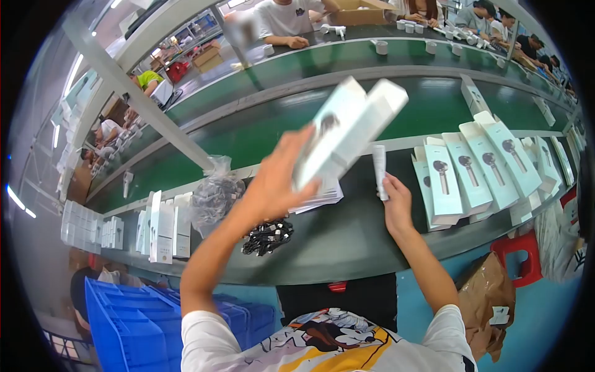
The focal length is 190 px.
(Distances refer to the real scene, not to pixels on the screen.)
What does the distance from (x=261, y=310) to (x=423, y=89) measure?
1.50m

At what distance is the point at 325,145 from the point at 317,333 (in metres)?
0.34

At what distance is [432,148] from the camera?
33.0 cm

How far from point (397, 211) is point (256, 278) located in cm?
36.9

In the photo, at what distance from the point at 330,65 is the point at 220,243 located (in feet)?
4.68

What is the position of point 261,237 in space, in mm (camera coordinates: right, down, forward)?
(-98, 110, 455)

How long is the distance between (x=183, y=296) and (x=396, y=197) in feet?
1.50

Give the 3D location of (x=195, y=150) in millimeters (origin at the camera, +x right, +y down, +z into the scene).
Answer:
(-267, -106, 418)

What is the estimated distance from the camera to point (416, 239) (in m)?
0.31

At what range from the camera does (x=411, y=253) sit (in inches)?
12.61

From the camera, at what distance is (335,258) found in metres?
0.43

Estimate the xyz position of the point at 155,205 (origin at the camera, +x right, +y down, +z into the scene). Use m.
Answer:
(-0.475, 0.039, 0.485)

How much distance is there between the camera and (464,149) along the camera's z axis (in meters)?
0.30

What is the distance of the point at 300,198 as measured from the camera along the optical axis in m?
0.25

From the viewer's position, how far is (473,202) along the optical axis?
25.4 centimetres

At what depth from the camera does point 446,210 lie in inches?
10.60

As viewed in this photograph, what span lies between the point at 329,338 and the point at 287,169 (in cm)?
31.0

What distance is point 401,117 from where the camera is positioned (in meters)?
0.55
